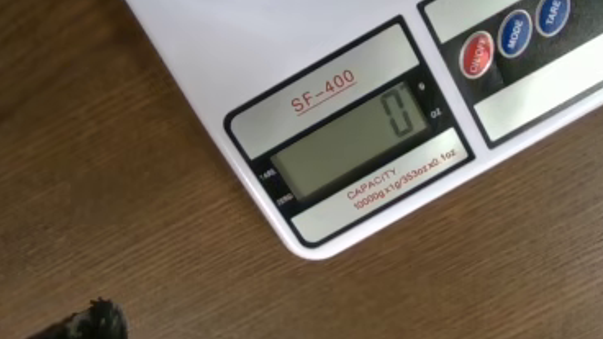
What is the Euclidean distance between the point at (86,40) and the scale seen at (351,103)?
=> In the real scene, the point at (86,40) and the scale seen at (351,103) are separated by 10.0 cm, point to point.
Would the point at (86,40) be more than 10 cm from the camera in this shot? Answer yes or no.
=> Yes.
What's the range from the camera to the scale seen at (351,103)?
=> The scale seen at (351,103) sits 17.6 cm from the camera.
